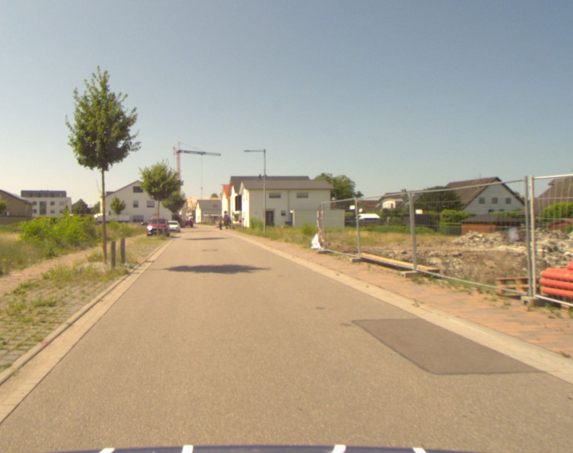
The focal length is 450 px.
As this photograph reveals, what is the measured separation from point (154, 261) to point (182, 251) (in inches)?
177

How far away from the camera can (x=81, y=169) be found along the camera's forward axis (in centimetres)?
1331

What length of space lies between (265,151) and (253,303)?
2615 cm

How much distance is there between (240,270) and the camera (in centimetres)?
1364

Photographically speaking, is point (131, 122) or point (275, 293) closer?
point (275, 293)

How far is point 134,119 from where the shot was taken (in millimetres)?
13058

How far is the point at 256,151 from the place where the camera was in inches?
1328

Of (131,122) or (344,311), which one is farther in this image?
(131,122)

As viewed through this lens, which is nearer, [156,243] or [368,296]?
[368,296]

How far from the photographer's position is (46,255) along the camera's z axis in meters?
15.0

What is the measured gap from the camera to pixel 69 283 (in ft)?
33.6

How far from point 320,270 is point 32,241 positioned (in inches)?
485

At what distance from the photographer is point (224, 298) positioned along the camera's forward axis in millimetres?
9208

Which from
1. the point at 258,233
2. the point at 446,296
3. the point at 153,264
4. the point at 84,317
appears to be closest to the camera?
the point at 84,317

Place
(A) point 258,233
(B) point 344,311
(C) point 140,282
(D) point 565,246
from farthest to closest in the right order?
(A) point 258,233 → (D) point 565,246 → (C) point 140,282 → (B) point 344,311

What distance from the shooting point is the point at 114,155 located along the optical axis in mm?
13010

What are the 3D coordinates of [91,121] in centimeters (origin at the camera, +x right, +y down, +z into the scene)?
(-595, -319, 1262)

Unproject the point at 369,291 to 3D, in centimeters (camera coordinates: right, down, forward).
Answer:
(156, 134, 990)

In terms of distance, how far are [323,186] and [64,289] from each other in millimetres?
59608

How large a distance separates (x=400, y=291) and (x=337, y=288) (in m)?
1.28

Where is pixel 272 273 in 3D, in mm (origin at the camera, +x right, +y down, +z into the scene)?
(-550, 1340, 13127)

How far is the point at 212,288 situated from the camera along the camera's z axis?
10398 mm

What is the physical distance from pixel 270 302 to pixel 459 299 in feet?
11.2
